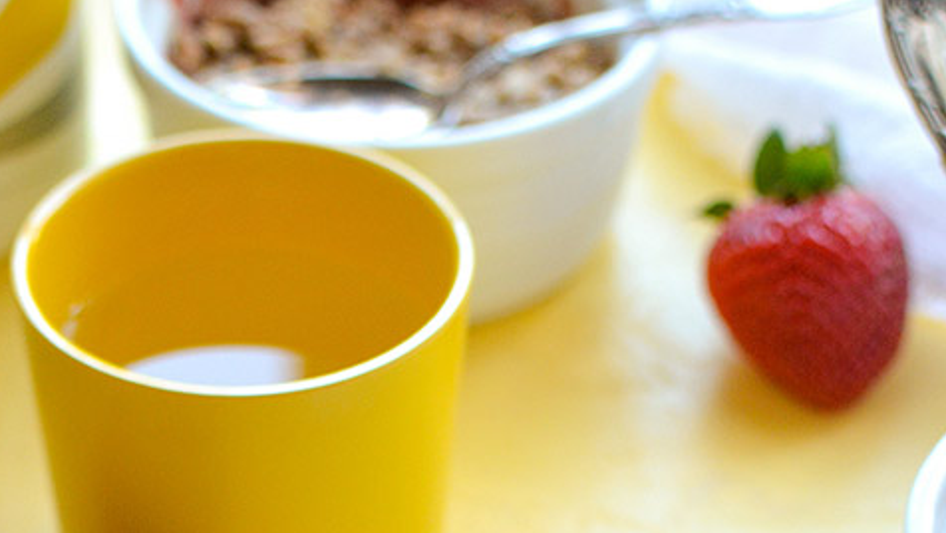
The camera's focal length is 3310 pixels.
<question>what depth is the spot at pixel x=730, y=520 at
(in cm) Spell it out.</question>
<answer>sixty-two centimetres</answer>
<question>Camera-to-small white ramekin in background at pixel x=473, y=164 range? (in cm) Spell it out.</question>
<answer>sixty-one centimetres</answer>
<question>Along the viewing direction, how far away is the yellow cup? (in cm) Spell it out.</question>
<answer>fifty-three centimetres</answer>
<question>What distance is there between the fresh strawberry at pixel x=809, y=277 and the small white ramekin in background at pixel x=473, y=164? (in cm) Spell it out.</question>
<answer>seven centimetres</answer>
